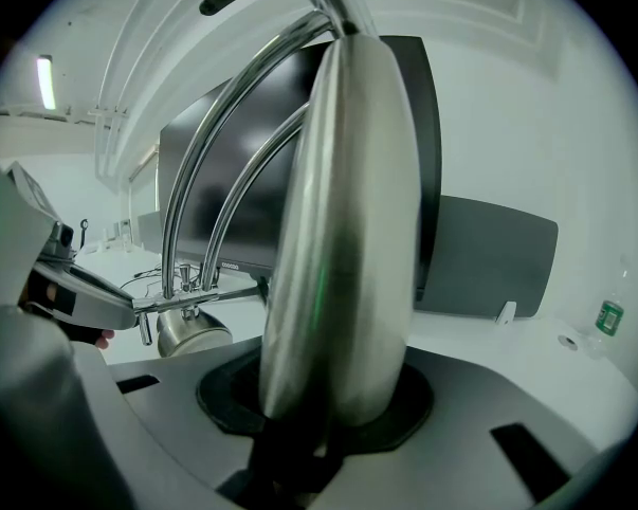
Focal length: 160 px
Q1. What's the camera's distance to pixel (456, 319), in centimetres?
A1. 27.2 centimetres

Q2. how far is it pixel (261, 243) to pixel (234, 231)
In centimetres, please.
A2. 6.1 centimetres

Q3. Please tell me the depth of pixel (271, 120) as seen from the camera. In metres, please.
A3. 0.176 metres

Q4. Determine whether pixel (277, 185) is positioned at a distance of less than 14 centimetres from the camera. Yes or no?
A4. No

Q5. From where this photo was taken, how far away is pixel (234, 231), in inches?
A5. 9.7 inches

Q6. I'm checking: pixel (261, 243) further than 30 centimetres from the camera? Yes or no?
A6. No

